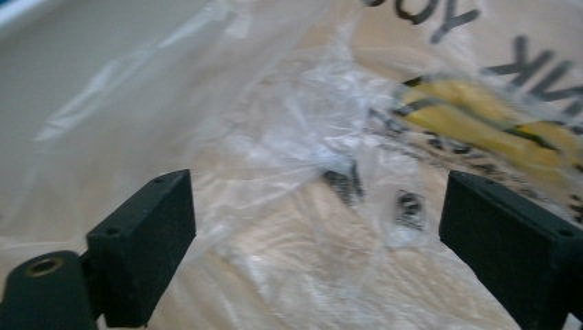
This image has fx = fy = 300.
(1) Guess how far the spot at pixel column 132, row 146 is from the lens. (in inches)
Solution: 4.6 in
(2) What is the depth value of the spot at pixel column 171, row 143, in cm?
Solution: 12.9 cm
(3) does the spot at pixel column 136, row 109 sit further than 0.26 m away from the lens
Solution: no
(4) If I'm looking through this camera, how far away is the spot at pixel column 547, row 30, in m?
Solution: 0.155 m
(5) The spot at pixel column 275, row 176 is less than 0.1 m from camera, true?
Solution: no
